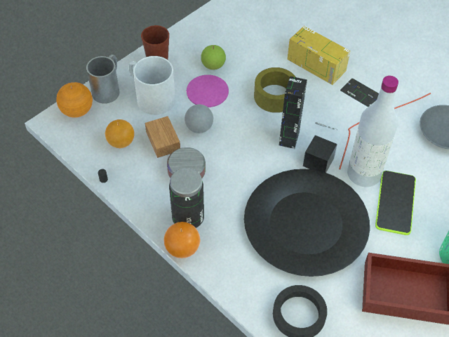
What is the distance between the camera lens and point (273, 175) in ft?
5.193

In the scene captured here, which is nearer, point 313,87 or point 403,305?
point 403,305

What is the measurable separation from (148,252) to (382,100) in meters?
1.079

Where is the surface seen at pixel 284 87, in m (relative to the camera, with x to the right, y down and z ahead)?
(0.147, -0.198, 1.754)

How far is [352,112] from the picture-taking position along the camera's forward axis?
1.710m

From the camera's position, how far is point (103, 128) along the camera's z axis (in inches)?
65.93

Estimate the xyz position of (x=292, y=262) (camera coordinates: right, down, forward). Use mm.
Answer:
(139, 191, 1461)

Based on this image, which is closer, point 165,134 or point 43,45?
point 165,134

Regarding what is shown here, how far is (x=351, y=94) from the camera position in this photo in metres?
1.743

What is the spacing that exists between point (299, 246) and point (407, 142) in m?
0.387

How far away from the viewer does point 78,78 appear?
104.68 inches

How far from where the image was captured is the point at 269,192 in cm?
156.1

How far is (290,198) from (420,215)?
0.282 meters

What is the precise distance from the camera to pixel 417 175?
1.605m

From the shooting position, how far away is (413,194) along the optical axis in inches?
61.56

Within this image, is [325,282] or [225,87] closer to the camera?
[325,282]

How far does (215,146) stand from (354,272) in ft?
1.413
